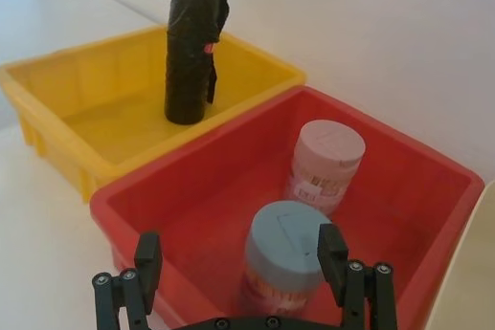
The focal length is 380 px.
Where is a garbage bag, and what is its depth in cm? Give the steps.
Position in the image: (193, 34)
Endpoints: (166, 36), (215, 43)
Apparent span = sqrt((215 - 166)**2 + (43 - 36)**2) = 49 px
Actual span ~ 4.7 cm
Depth = focal length * actual span / apparent span = 380 * 4.7 / 49 = 36.4 cm
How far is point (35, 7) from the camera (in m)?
0.589
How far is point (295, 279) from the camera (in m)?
0.193
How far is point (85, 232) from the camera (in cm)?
29.1
